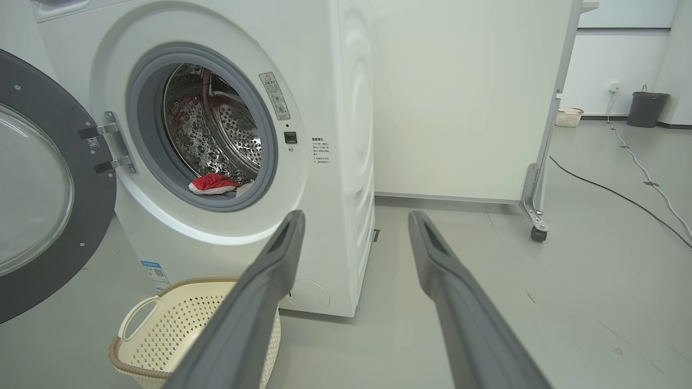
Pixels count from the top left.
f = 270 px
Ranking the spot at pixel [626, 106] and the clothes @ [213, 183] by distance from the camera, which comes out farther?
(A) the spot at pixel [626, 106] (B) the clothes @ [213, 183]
A
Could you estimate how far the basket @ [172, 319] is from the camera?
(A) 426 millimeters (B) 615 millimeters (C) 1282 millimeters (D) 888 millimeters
B
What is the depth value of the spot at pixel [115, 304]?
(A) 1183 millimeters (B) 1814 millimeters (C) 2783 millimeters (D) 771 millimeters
D
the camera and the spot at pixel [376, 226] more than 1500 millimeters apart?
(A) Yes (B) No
B
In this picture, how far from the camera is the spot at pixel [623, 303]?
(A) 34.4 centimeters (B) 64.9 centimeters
B
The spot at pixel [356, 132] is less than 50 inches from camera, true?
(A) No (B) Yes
B
